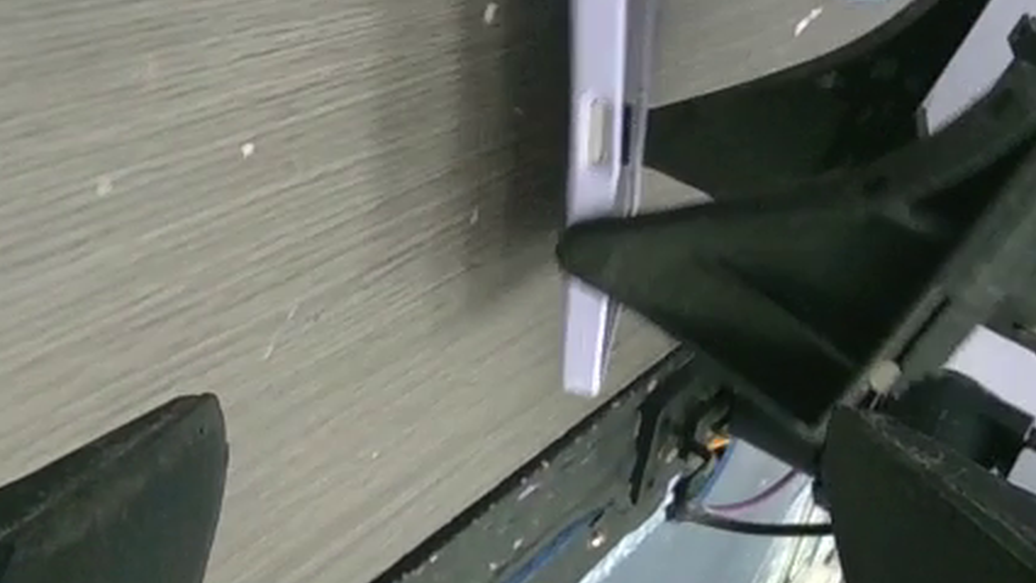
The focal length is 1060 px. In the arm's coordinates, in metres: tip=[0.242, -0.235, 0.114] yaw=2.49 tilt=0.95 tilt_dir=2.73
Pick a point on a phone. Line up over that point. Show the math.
Phone: pixel (610, 113)
Spot straight below the gripper: (86, 183)
Error right in the picture: about 0.112 m
Error up in the picture: about -0.021 m, after correcting for the viewing angle (in raw pixels, the point is above the landing spot)
Picture right, in the arm's axes = (cos(yaw), sin(yaw)) = (cos(2.49), sin(2.49)) = (-0.795, 0.606)
Picture up, in the arm's axes = (-sin(yaw), cos(yaw)) = (-0.606, -0.795)
Move = error right * picture right + error up * picture up = 0.112 * (-0.795, 0.606) + (-0.021) * (-0.606, -0.795) = (-0.076, 0.085) m
Goal = tip + move = (0.242, -0.235) + (-0.076, 0.085) = (0.166, -0.150) m
Distance to move = sqrt((-0.076)^2 + 0.085^2) = 0.114 m
Already lined up (within 0.02 m)? 0.114 >= 0.02, so no
